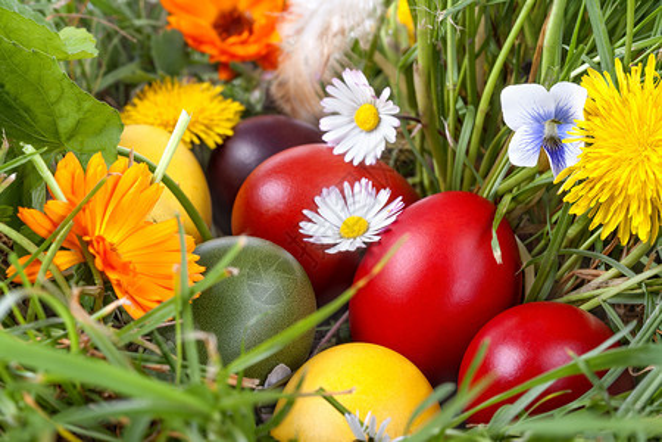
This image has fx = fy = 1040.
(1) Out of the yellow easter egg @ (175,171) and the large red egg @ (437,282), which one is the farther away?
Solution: The yellow easter egg.
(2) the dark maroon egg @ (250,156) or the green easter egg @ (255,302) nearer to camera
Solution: The green easter egg.
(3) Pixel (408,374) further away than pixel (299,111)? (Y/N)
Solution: N.
